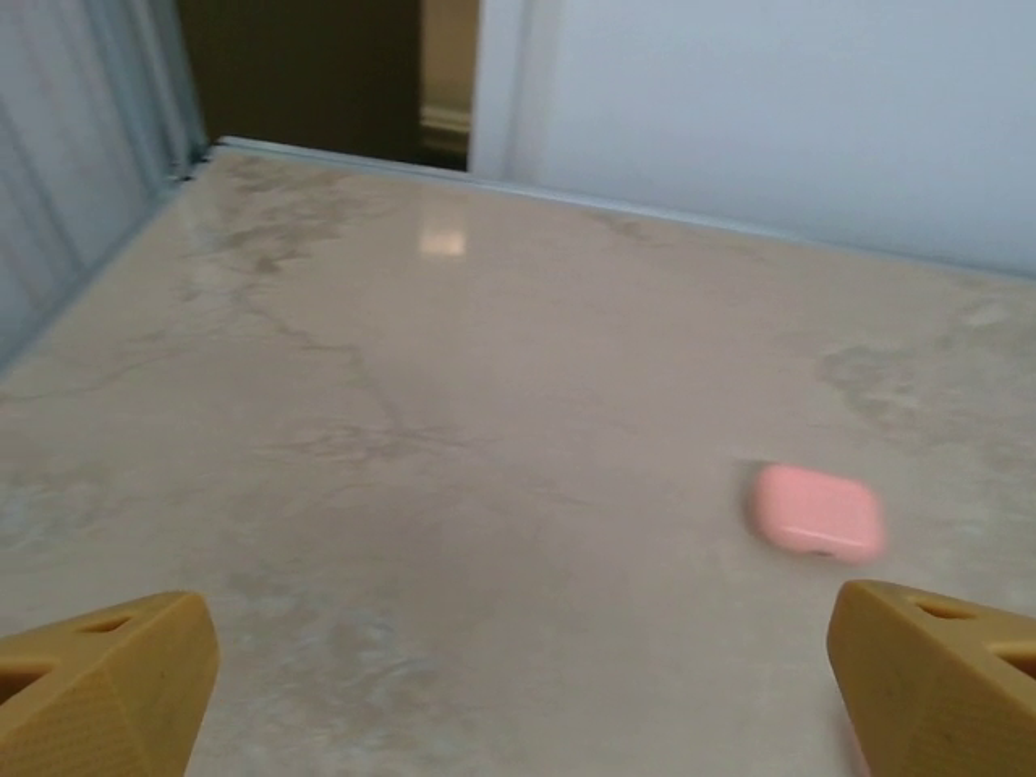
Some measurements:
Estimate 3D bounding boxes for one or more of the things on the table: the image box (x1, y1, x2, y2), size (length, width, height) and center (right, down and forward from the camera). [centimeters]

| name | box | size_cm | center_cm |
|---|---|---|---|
| pink case | [754, 465, 887, 563] | [6.0, 3.8, 2.1] | [14.2, 6.4, 30.5] |

